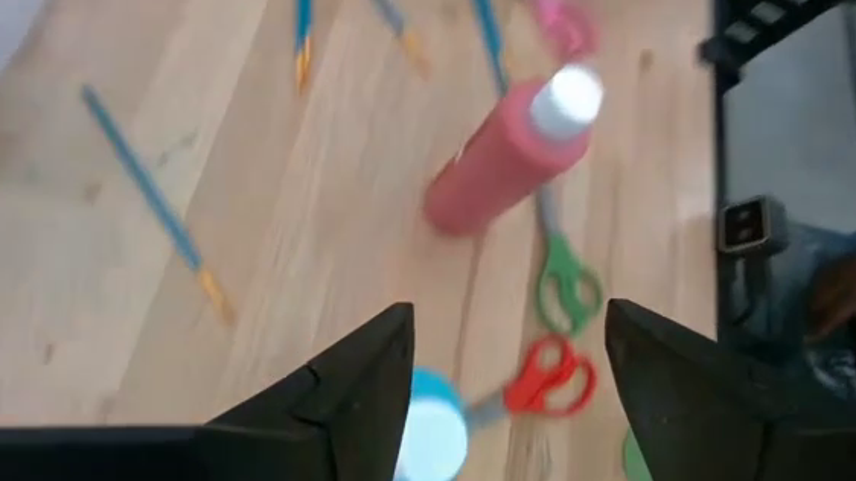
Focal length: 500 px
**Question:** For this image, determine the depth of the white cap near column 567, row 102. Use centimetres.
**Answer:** 22.0 cm.

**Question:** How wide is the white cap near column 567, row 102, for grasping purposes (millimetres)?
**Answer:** 37 mm.

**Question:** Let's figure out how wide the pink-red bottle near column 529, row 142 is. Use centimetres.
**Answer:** 4.6 cm.

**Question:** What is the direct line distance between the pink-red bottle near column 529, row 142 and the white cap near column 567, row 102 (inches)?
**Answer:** 1.0 in.

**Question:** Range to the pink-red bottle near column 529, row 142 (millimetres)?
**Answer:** 236 mm.

